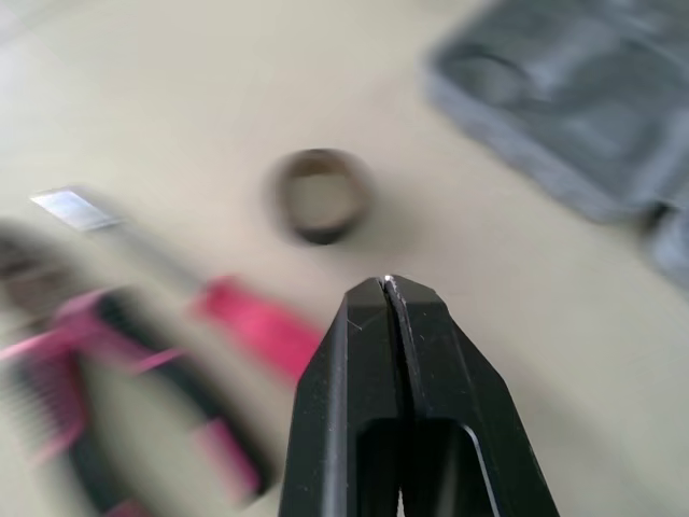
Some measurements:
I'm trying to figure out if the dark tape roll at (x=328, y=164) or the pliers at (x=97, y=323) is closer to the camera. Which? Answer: pliers
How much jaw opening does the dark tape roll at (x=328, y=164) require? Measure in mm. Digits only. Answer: 42
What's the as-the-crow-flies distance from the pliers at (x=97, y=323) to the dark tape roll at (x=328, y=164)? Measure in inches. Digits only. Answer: 4.6
